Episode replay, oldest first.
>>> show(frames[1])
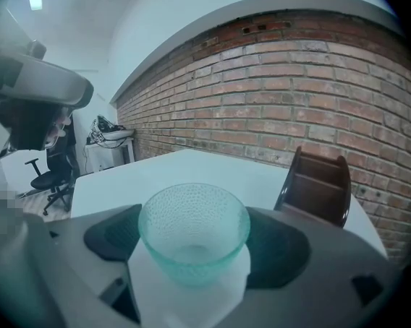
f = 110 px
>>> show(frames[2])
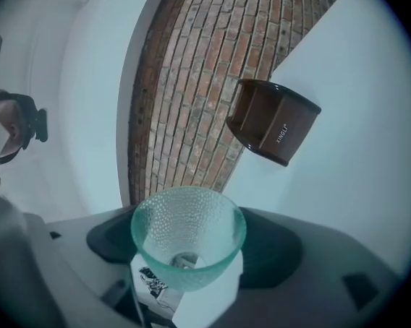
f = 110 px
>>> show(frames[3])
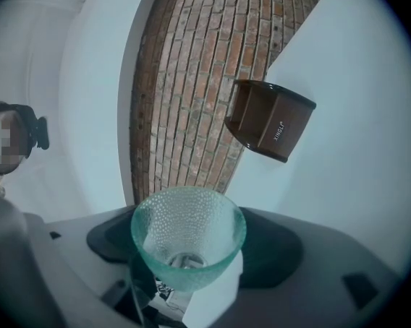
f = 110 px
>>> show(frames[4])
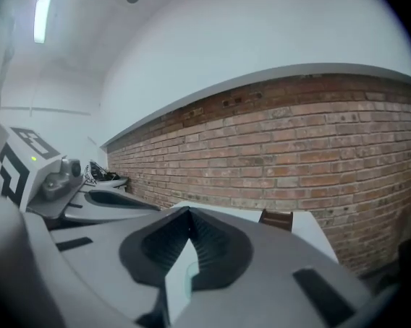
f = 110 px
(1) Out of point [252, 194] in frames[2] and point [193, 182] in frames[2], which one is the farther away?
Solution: Point [193, 182] in frames[2].
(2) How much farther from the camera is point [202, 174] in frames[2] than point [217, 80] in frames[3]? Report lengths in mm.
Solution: 205 millimetres.
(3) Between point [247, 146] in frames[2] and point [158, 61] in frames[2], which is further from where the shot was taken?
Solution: Point [158, 61] in frames[2].
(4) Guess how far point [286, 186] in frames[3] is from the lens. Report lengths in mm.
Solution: About 147 millimetres.
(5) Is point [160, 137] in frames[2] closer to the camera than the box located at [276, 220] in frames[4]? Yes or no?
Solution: No.
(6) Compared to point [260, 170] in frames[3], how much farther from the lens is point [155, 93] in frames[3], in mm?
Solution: About 222 millimetres.
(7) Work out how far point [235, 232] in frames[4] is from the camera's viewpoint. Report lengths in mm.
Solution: About 63 millimetres.
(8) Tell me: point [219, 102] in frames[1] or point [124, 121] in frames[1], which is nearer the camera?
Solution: Point [219, 102] in frames[1].
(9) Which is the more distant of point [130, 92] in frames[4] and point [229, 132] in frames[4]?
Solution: Point [130, 92] in frames[4].
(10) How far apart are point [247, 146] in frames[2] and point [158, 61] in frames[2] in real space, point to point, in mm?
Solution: About 646 millimetres.
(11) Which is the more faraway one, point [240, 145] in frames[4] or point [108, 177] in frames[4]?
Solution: Point [108, 177] in frames[4].
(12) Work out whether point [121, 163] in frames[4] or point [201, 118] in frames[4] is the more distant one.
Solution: Point [121, 163] in frames[4].
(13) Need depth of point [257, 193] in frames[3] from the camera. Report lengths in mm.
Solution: About 239 millimetres.
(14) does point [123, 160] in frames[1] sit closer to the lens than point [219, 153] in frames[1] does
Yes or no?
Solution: No.
